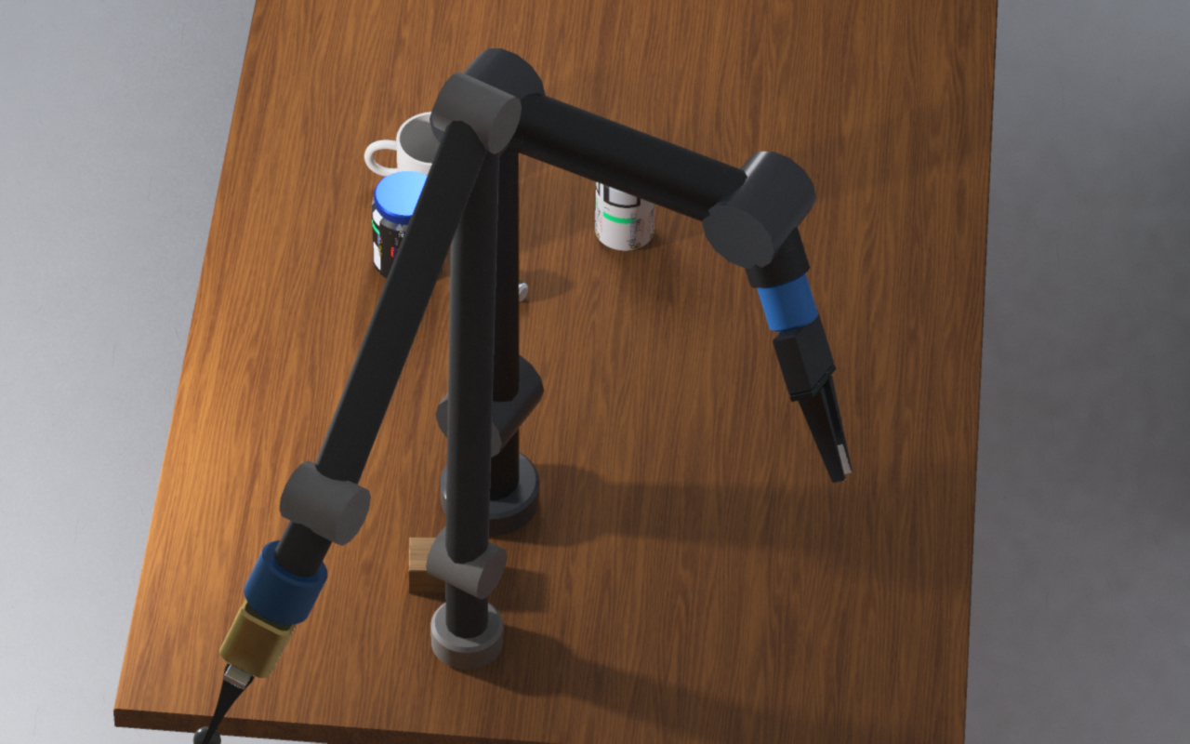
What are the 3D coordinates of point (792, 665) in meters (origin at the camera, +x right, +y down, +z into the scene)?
(0.203, 0.302, 4.885)

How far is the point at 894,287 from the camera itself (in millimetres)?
5252

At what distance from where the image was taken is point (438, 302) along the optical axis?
5.226 m

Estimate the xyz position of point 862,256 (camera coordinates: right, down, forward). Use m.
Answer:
(0.297, -0.129, 5.284)

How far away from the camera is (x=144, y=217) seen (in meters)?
6.332

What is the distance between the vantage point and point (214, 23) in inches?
259.38

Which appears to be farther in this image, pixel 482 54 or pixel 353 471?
pixel 482 54

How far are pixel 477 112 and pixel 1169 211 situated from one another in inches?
87.30

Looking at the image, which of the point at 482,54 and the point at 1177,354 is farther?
the point at 1177,354

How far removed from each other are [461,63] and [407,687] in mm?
924

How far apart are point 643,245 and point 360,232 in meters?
0.317

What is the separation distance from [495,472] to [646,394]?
0.843 feet

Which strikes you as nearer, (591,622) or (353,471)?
(353,471)

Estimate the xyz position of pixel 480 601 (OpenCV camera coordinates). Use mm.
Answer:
(-117, 233, 4822)

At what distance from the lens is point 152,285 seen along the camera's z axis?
6247mm

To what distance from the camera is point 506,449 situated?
194.19 inches

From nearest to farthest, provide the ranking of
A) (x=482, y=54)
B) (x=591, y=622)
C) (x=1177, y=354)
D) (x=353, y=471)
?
(x=353, y=471), (x=482, y=54), (x=591, y=622), (x=1177, y=354)

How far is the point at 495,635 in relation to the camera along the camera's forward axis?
4862 mm

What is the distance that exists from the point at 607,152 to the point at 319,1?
1.044m

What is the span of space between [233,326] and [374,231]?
18.6 cm

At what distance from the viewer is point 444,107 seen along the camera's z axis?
14.256 ft

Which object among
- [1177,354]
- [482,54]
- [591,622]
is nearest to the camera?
[482,54]

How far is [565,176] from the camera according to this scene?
5.362 metres
